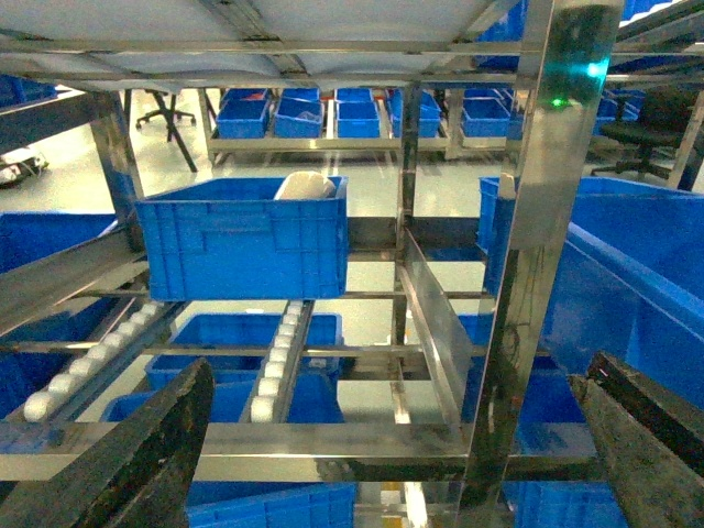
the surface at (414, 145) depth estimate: 38.9 inches
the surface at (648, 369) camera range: 13.3 inches
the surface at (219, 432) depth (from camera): 16.9 inches
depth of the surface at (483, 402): 14.2 inches
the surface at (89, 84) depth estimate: 31.1 inches
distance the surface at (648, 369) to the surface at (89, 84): 36.9 inches
